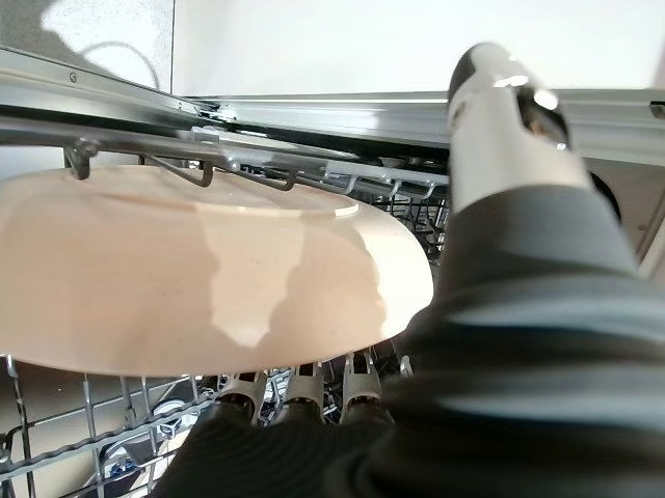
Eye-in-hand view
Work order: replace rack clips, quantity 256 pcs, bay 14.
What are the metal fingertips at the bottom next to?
The lower edge of the beige dish.
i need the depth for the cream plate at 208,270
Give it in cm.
6.7
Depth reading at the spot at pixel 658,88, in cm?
11.7
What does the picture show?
A robot hand with dark, ribbed fingers and metallic tips reaches toward a large beige dish in a wire rack.
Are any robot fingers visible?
Yes, several are.
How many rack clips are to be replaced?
The work order lists 256 pcs.
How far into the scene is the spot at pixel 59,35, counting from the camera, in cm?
50.9
